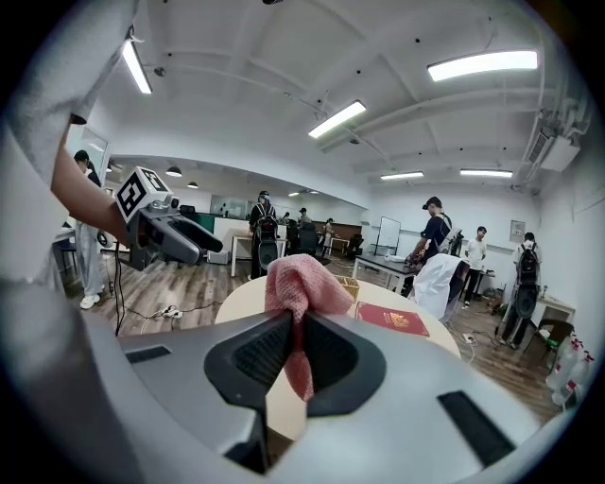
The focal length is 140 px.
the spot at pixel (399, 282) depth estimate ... 5 feet
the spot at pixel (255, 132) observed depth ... 10 feet
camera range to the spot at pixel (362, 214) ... 19 feet
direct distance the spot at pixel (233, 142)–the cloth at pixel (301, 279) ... 13 feet
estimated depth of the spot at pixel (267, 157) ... 11 feet
